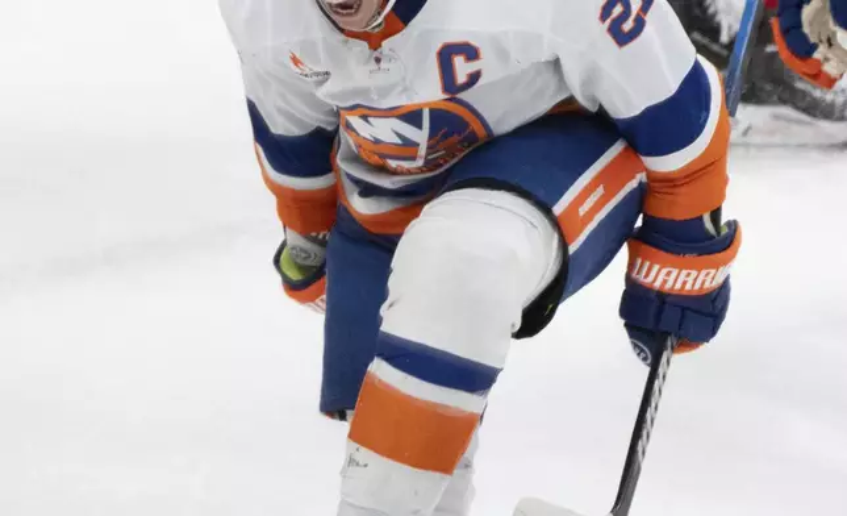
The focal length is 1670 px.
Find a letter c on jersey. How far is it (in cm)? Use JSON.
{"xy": [451, 66], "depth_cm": 227.3}
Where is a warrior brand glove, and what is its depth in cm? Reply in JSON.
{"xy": [679, 281], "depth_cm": 251.9}
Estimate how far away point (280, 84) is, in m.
2.586
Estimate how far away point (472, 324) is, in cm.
205.8
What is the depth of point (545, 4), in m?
2.210
